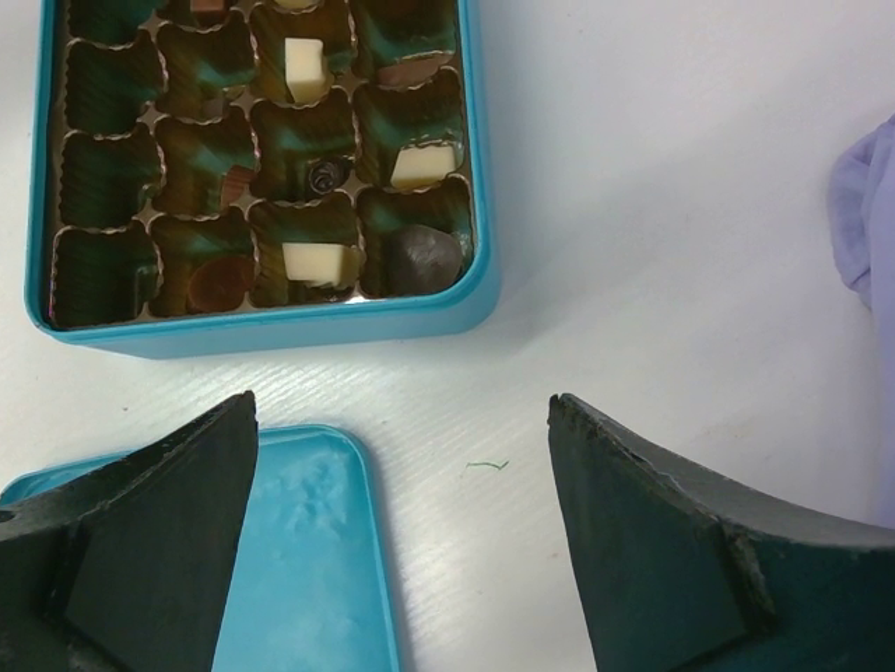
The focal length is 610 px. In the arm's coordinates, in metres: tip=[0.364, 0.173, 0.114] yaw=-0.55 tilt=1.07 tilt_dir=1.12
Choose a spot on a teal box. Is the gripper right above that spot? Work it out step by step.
Teal box: pixel (181, 157)
Spot straight below the gripper: (450, 421)
Offset right in the image ~ -0.109 m
Offset up in the image ~ 0.110 m
Image right, in the arm's axes = (cos(yaw), sin(yaw)) = (cos(-0.55), sin(-0.55)) = (0.853, -0.523)
Image up, in the arm's axes = (-sin(yaw), cos(yaw)) = (0.523, 0.853)
Move = offset right * image right + offset up * image up = -0.109 * (0.853, -0.523) + 0.110 * (0.523, 0.853) = (-0.035, 0.151) m
Goal = tip + move = (0.364, 0.173) + (-0.035, 0.151) = (0.329, 0.324) m
Distance to move = sqrt((-0.035)**2 + 0.151**2) = 0.155 m
Lined up (within 0.02 m)? 0.155 >= 0.02, so no
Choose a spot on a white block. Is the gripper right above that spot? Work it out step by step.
White block: pixel (308, 83)
Spot straight below the gripper: (450, 421)
Offset right in the image ~ -0.053 m
Offset up in the image ~ 0.139 m
Image right, in the arm's axes = (cos(yaw), sin(yaw)) = (cos(-0.55), sin(-0.55)) = (0.853, -0.523)
Image up, in the arm's axes = (-sin(yaw), cos(yaw)) = (0.523, 0.853)
Move = offset right * image right + offset up * image up = -0.053 * (0.853, -0.523) + 0.139 * (0.523, 0.853) = (0.027, 0.146) m
Goal = tip + move = (0.364, 0.173) + (0.027, 0.146) = (0.391, 0.319) m
Distance to move = sqrt(0.027**2 + 0.146**2) = 0.148 m
Lined up (within 0.02 m)? 0.148 >= 0.02, so no
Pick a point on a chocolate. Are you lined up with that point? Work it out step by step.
Chocolate: pixel (218, 286)
Spot straight below the gripper: (450, 421)
Offset right in the image ~ -0.095 m
Offset up in the image ~ 0.057 m
Image right, in the arm's axes = (cos(yaw), sin(yaw)) = (cos(-0.55), sin(-0.55)) = (0.853, -0.523)
Image up, in the arm's axes = (-sin(yaw), cos(yaw)) = (0.523, 0.853)
Move = offset right * image right + offset up * image up = -0.095 * (0.853, -0.523) + 0.057 * (0.523, 0.853) = (-0.051, 0.098) m
Goal = tip + move = (0.364, 0.173) + (-0.051, 0.098) = (0.313, 0.271) m
Distance to move = sqrt((-0.051)**2 + 0.098**2) = 0.110 m
Lined up (within 0.02 m)? 0.110 >= 0.02, so no
